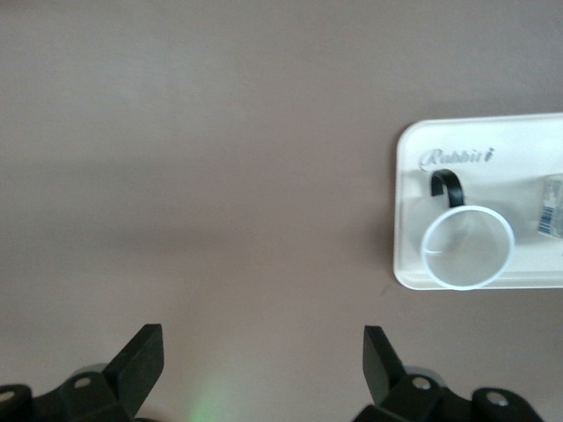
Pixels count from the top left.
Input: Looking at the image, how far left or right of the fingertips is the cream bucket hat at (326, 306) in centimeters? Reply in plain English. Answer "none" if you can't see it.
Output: none
Input: Any cup in view? Return a boolean.
Output: true
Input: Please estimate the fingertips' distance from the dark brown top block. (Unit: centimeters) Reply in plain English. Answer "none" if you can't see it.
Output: none
